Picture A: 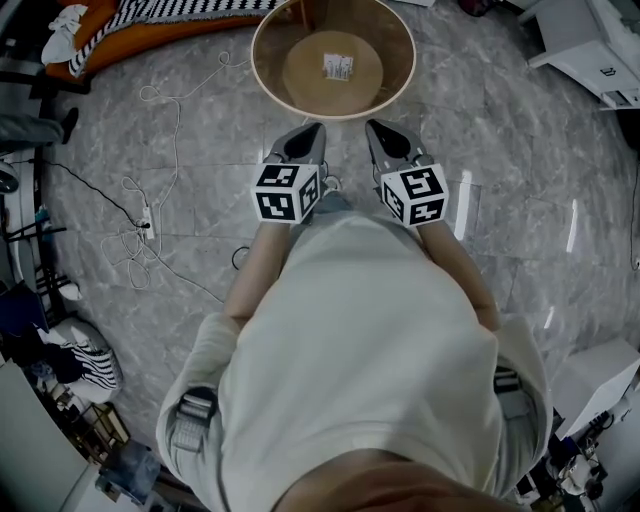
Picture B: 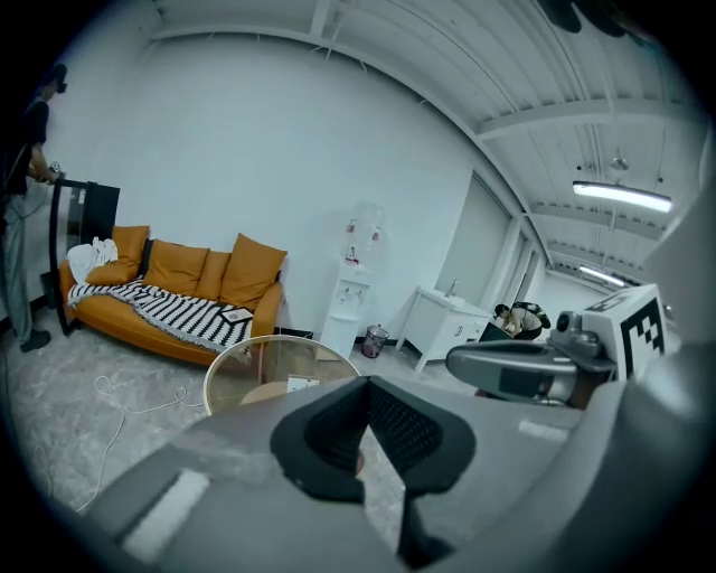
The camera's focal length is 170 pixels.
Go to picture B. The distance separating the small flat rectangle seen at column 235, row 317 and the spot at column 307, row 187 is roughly 1.01m.
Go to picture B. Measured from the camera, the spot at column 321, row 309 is 1.44m away.
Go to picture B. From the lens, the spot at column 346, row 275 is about 1.12m away.
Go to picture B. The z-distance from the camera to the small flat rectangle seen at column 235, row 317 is 0.82m.
